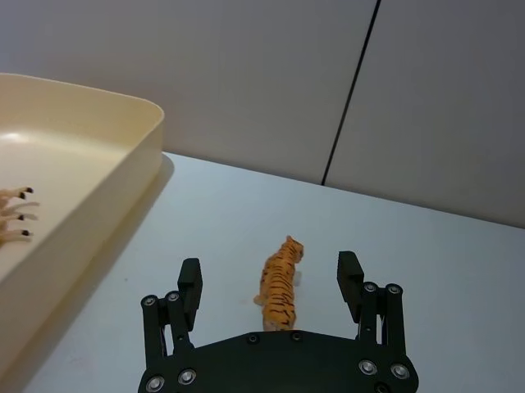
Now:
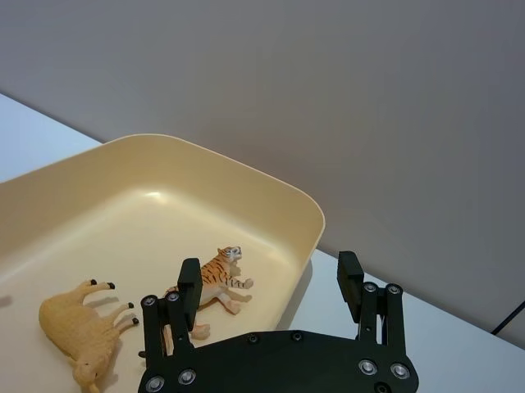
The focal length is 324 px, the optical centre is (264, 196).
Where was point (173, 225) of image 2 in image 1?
[39, 156]
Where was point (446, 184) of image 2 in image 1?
[253, 69]
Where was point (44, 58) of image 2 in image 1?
out of view
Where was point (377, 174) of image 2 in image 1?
[203, 73]
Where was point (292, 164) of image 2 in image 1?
[136, 81]
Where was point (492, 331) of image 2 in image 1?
[321, 182]
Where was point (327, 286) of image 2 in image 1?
[187, 174]
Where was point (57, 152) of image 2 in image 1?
out of view
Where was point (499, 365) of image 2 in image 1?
[321, 197]
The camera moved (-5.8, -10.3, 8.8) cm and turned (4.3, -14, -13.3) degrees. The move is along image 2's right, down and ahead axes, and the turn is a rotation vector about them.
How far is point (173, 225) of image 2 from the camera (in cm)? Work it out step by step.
In image 1: (39, 156)
Lens distortion: small
Without the rotation = (39, 156) rotated by (-4.3, 14, 13.3) degrees = (152, 148)
Parallax in y = 148 - 225 = -77 px
Pixels from centre = 148 - 196 = -48 px
Depth = (focal length · move down - pixels from centre · move ahead) / parallax = (324 · (-10.3) - (-48) · 8.8) / (-77) = (-3337.2 - (-422.4)) / (-77) = -2914.8 / (-77) = 37.9 cm
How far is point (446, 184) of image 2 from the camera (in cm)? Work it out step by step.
In image 1: (253, 69)
Lens distortion: small
Without the rotation = (253, 69) rotated by (-4.3, 14, 13.3) degrees = (359, 103)
Parallax in x = 359 - 446 = -87 px
Pixels from centre = 359 - 264 = 95 px
Depth = (focal length · move right - pixels from centre · move ahead) / parallax = (324 · (-5.8) - 95 · 8.8) / (-87) = (-1879.2 - 836) / (-87) = -2715.2 / (-87) = 31.2 cm
